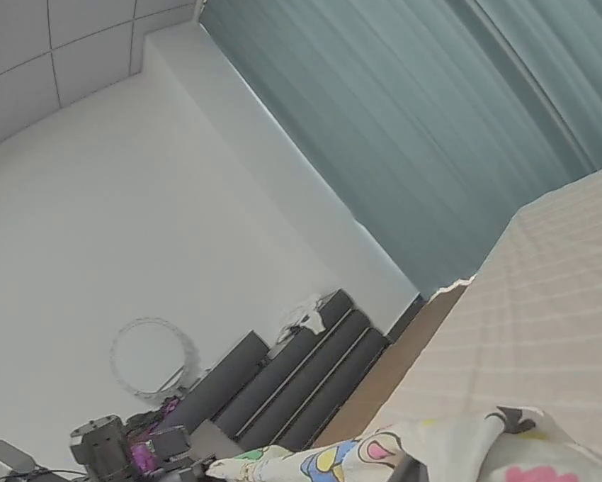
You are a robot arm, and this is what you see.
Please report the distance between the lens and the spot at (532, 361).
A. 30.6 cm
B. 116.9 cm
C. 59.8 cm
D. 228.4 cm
C.
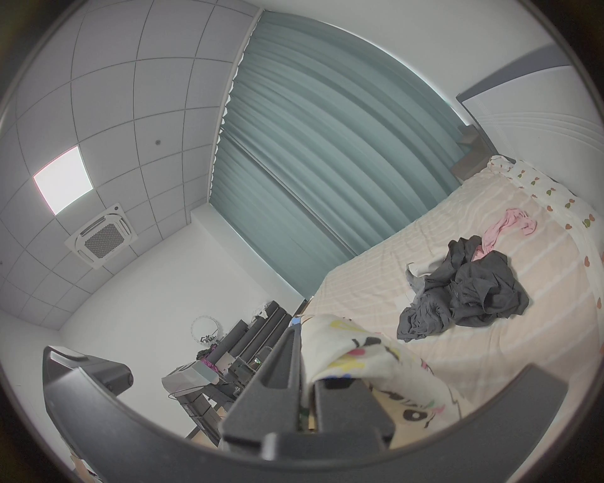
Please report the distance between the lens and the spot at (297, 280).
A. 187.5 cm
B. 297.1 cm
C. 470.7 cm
B.
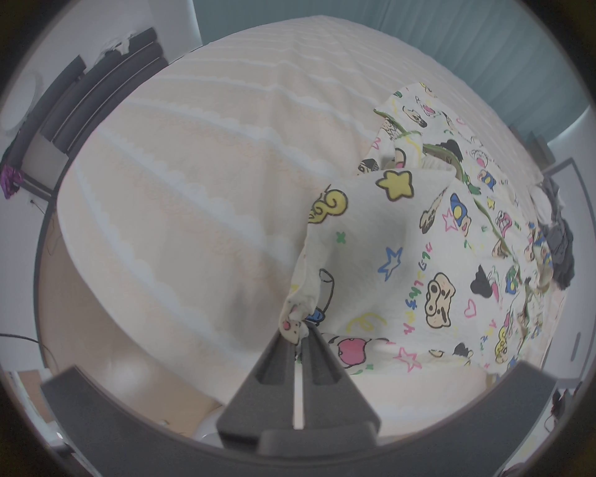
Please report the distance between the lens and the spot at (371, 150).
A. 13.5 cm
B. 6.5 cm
A.
